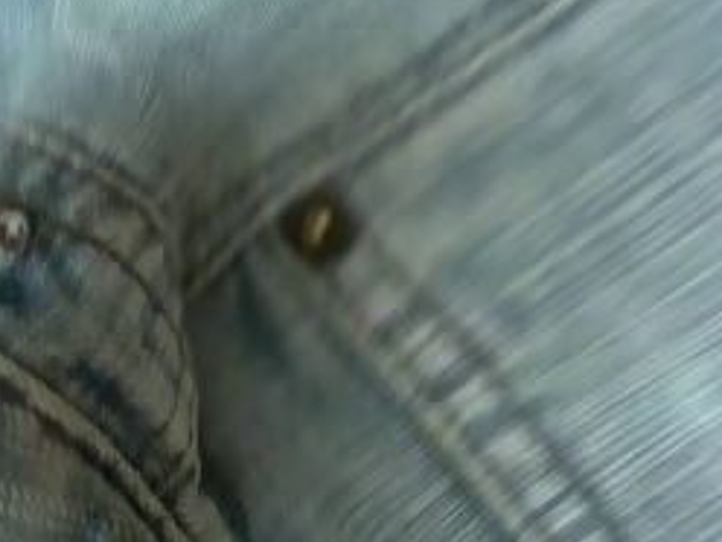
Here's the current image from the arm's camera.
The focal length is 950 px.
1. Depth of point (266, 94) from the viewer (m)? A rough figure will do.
Roughly 0.13 meters from the viewpoint.
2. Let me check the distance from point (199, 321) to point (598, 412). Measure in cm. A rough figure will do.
Roughly 5 centimeters.
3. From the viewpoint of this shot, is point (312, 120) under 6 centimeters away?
No
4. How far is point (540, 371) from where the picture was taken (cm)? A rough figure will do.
Depth: 13 centimeters.
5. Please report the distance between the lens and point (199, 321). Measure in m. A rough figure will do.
0.13 meters, roughly.
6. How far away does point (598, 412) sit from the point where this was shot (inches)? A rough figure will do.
The camera is 5 inches from point (598, 412).
